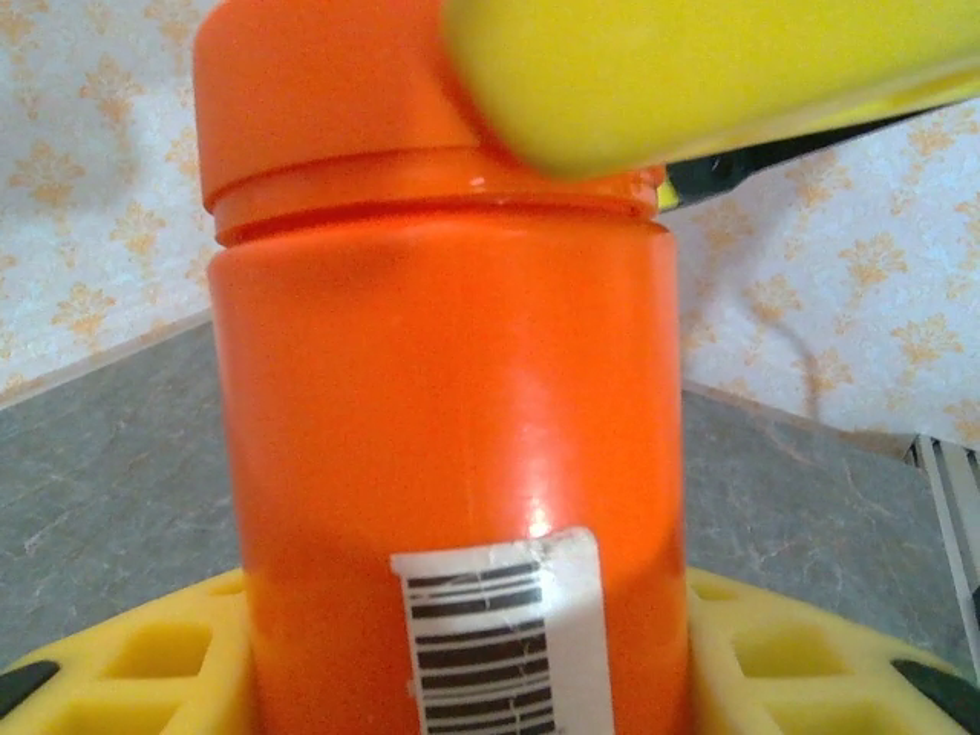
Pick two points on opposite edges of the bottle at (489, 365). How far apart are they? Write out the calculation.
Real size ~ 4.7 cm
Endpoints: (220, 376), (678, 358)
Size in pixels = sqrt((678 - 220)**2 + (376 - 358)**2) = 458 px
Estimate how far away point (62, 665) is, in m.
0.06
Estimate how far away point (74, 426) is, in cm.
47.5
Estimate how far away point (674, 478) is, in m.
0.06
